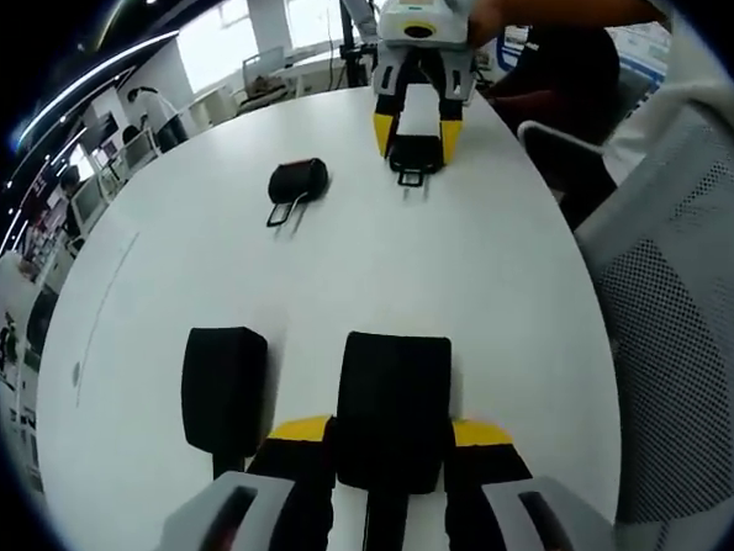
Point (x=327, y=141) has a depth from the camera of 31.2 centimeters.
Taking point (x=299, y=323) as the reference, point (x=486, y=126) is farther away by 14.2 centimeters.
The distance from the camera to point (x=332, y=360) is 14.4 centimeters.
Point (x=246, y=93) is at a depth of 204.2 centimeters.
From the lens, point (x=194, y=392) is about 11.4 centimeters away.
